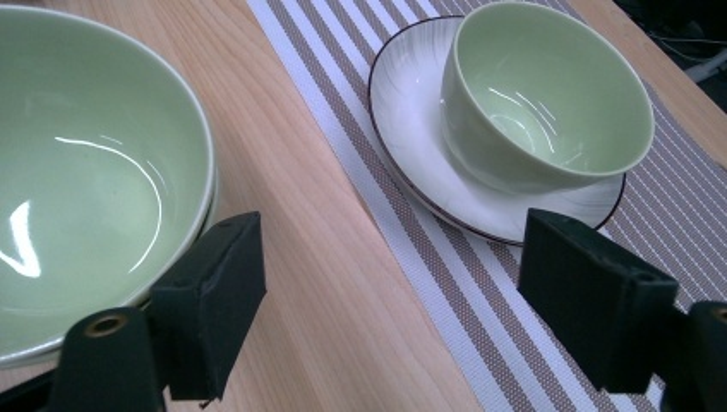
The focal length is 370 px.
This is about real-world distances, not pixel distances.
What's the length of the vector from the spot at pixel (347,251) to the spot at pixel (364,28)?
7.3 in

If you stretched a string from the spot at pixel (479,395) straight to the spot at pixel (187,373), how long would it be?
7.0 in

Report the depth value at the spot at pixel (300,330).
7.6 in

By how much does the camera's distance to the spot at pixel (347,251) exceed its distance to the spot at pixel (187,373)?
5.9 in

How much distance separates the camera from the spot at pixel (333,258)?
8.4 in

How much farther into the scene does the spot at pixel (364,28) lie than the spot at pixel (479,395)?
3.8 in

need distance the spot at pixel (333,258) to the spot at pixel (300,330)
1.7 in

